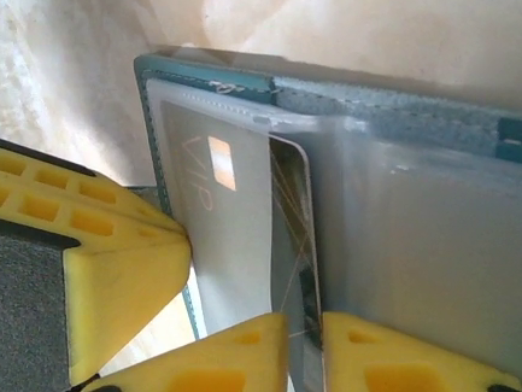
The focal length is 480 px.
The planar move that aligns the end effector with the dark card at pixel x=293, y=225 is 0.2 cm left and 2.0 cm up.
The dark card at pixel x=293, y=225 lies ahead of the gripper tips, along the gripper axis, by 0.8 cm.
